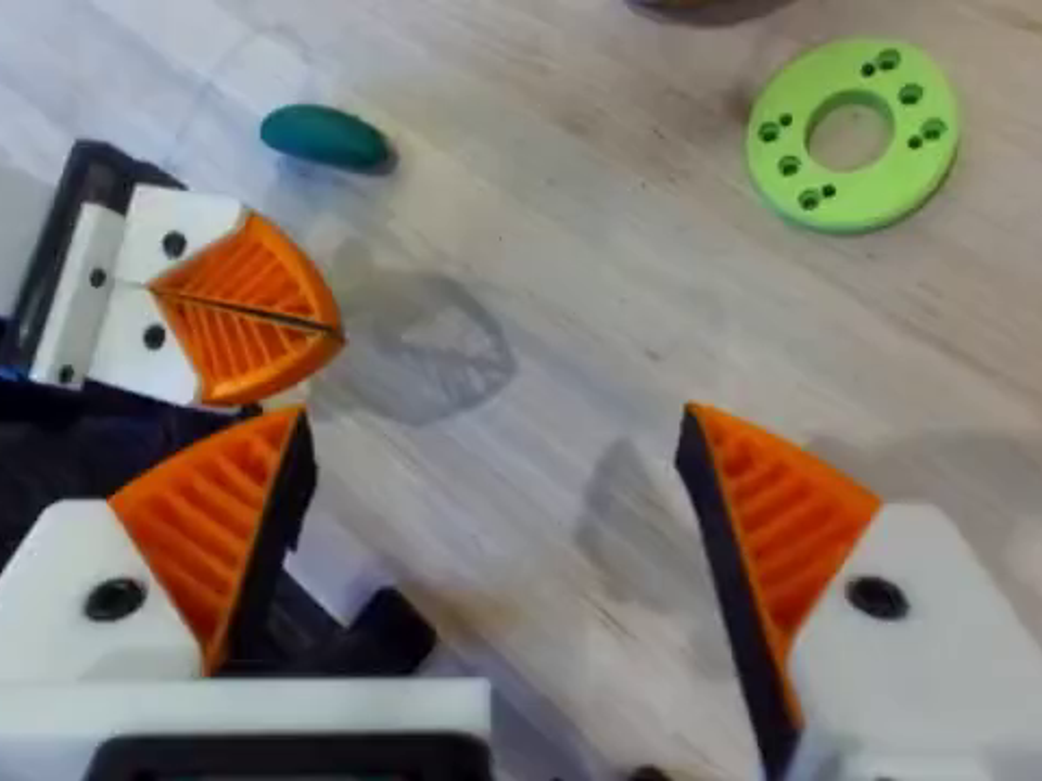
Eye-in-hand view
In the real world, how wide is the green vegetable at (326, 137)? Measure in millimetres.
About 33 millimeters.
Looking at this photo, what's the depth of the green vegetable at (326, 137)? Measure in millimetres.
About 461 millimeters.
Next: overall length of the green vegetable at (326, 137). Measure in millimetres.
About 84 millimeters.
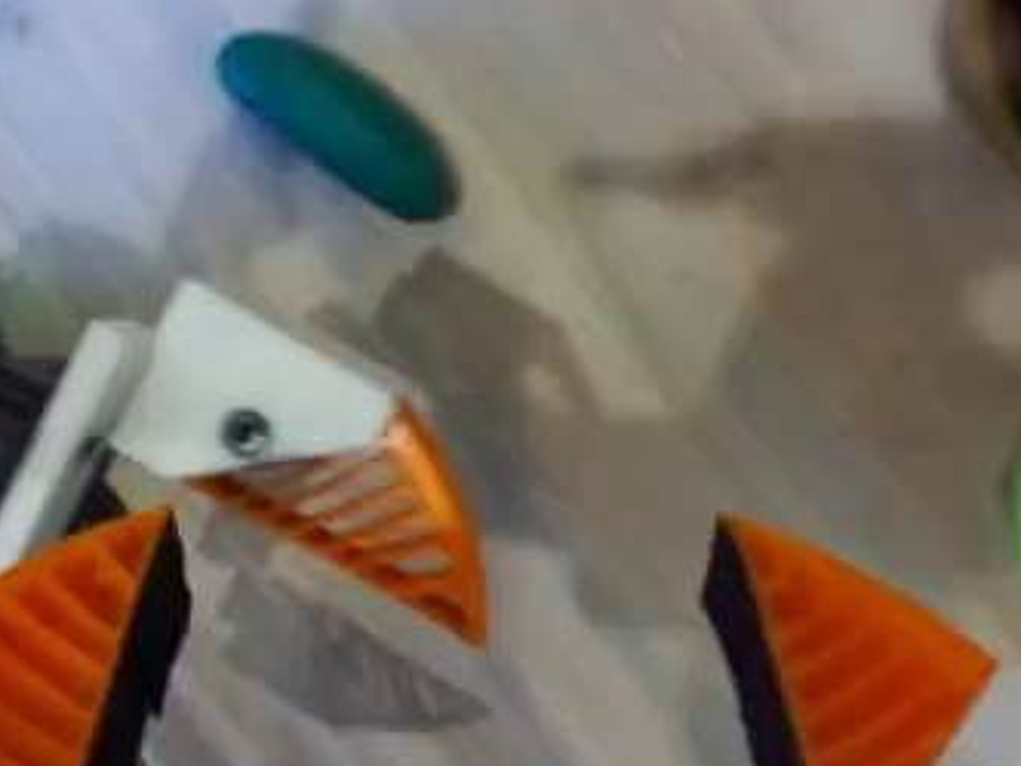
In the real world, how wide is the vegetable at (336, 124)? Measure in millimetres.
About 33 millimeters.
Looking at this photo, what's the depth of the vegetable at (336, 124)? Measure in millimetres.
About 356 millimeters.
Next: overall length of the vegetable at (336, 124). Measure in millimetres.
About 91 millimeters.
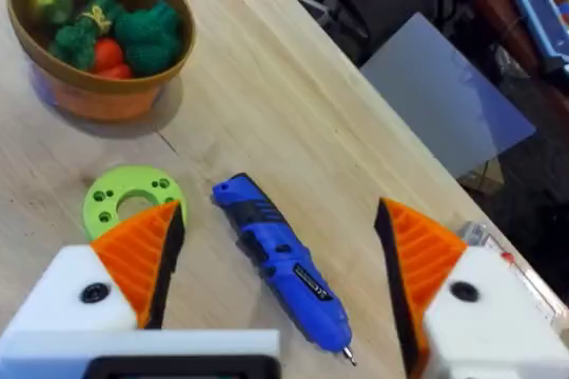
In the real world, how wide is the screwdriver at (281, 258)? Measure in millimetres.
About 52 millimeters.
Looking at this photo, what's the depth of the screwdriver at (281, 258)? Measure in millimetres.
About 373 millimeters.
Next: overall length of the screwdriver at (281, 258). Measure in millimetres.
About 201 millimeters.
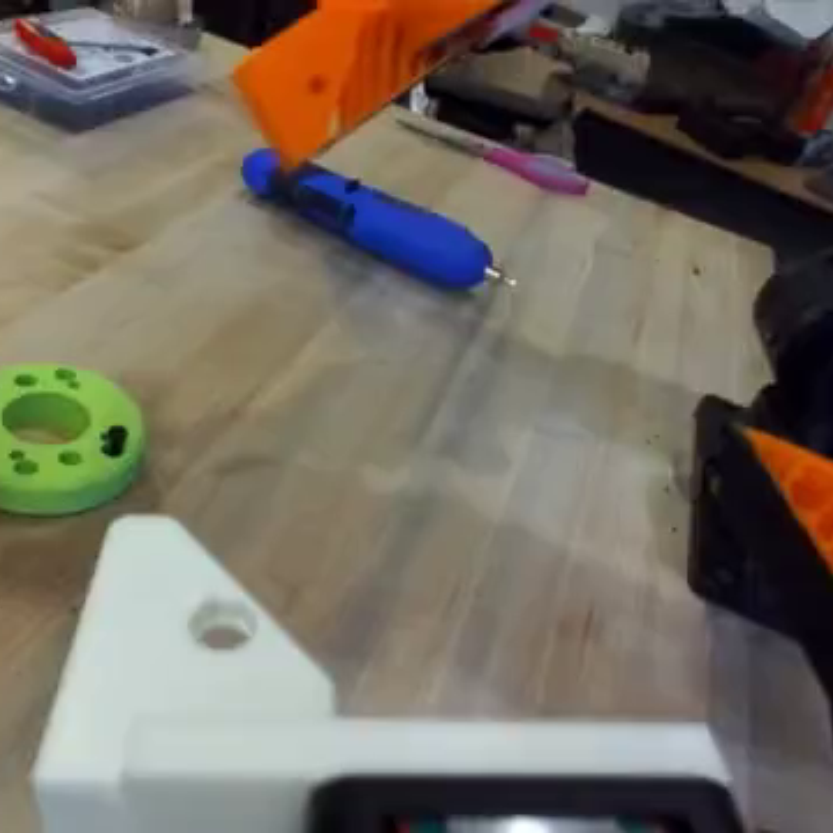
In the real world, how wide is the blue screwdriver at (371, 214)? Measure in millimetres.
About 45 millimeters.
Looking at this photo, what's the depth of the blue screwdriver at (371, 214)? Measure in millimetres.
About 613 millimeters.
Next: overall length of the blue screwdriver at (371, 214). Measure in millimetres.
About 211 millimeters.
